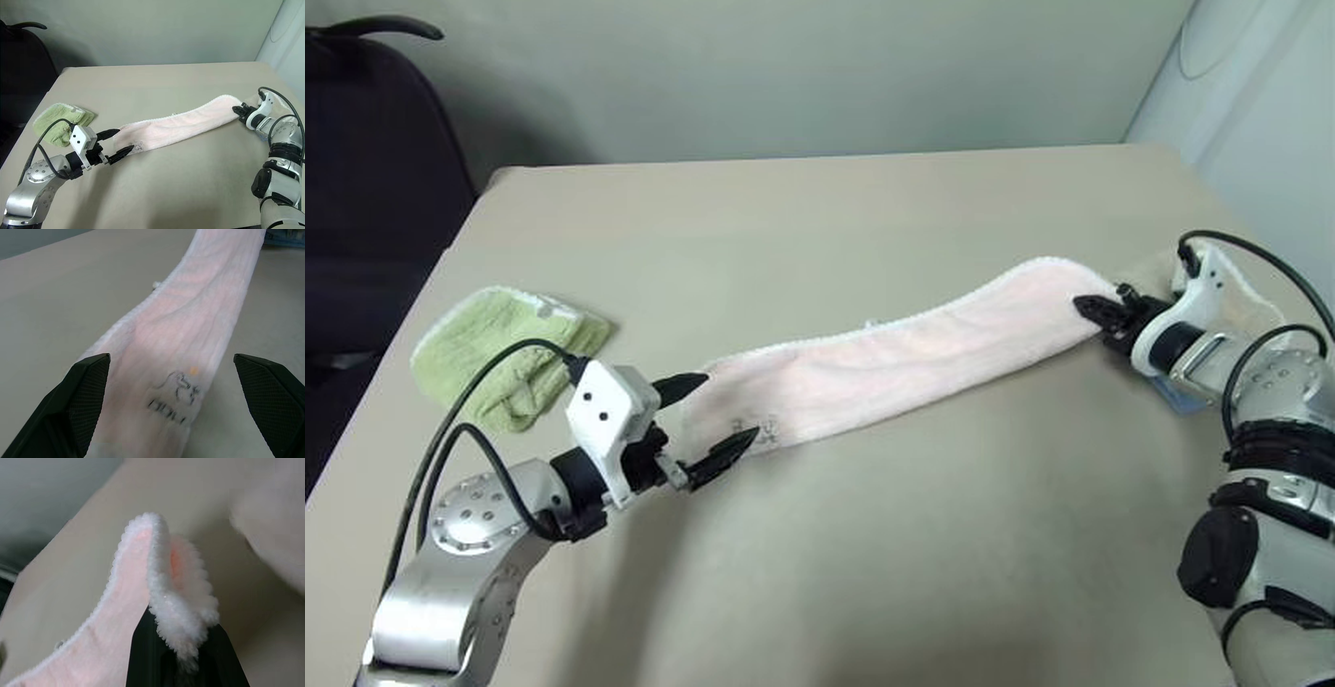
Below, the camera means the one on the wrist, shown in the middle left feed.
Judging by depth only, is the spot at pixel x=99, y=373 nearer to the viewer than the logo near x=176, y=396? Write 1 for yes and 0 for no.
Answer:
1
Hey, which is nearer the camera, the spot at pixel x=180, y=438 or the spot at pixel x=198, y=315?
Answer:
The spot at pixel x=180, y=438.
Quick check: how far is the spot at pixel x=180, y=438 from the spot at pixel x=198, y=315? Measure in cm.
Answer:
14.0 cm.
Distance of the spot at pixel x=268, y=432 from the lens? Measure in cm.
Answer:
7.5 cm.
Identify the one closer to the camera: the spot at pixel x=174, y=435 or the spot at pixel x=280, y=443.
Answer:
The spot at pixel x=280, y=443.
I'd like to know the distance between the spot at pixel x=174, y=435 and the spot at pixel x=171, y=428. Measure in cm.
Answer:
0.6 cm.
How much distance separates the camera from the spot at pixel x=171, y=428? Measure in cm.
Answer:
14.7 cm.
